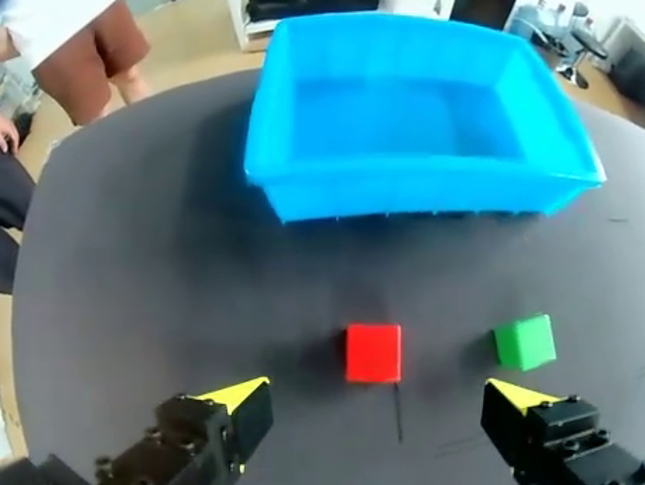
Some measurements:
how far is the blue box at (292, 187) from pixel (532, 387) in real life
In millimetres, please.
209

how far is the red cube at (374, 351) from the green cube at (527, 343) in real life
In millimetres, please.
94

how far is pixel (305, 257) from pixel (543, 274) in real life
In millimetres, please.
180

how far is pixel (239, 127) from pixel (591, 192) in real life
In millimetres, please.
344

